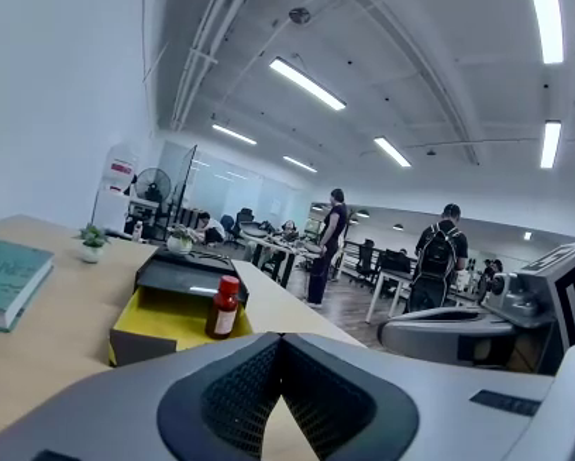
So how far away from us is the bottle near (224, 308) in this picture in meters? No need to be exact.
0.3

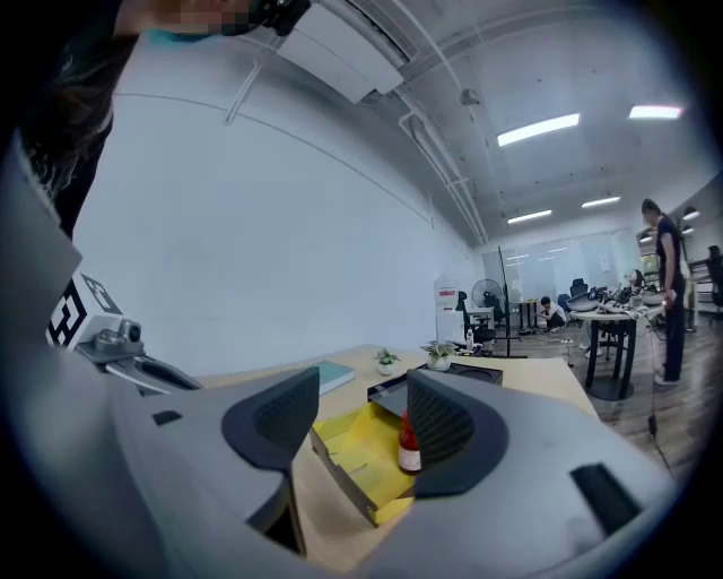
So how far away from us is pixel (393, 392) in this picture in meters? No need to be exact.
0.3

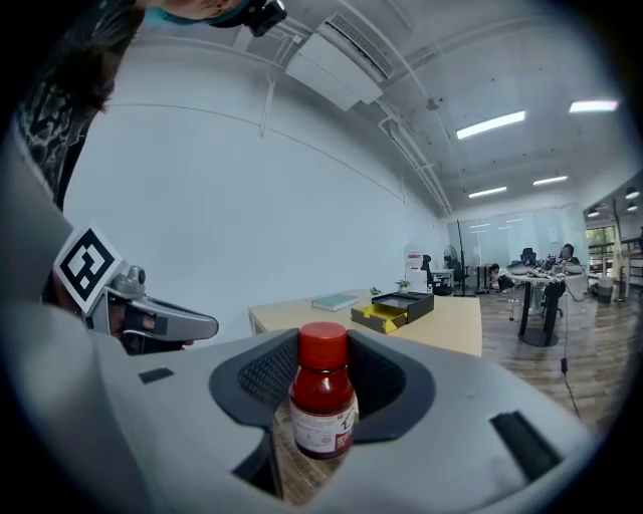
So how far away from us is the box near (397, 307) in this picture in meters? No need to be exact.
0.6

